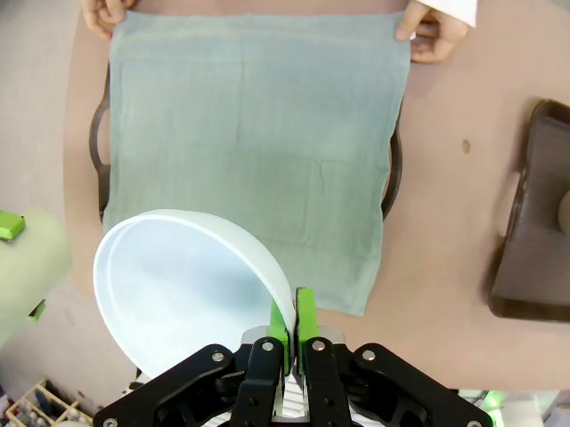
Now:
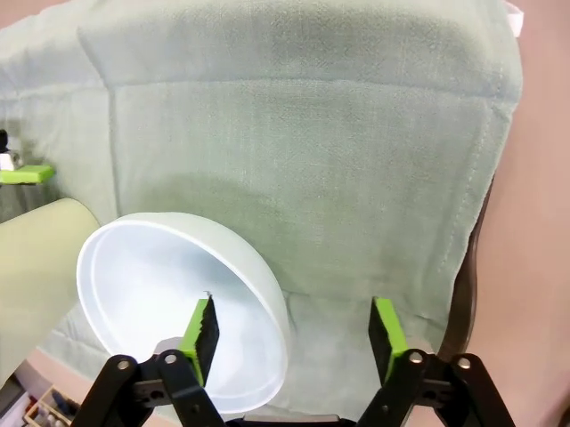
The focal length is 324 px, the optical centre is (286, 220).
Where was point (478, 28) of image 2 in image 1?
[395, 50]
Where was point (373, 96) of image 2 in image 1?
[358, 75]
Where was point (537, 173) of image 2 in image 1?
[430, 108]
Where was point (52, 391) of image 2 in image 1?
[36, 391]
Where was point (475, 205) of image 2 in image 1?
[396, 111]
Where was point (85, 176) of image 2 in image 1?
[215, 105]
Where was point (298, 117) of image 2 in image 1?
[329, 83]
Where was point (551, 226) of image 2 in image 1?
[442, 133]
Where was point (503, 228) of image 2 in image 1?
[417, 132]
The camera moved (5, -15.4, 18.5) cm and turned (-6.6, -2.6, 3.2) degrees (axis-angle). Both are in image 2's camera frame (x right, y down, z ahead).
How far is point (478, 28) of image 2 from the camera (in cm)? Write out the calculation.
Same point in image 1: (395, 50)
Lens distortion: too large to triangulate
Depth ≈ 8.8 cm
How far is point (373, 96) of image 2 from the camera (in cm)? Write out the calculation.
Same point in image 1: (358, 75)
Lens distortion: too large to triangulate
Depth ≈ 11.9 cm
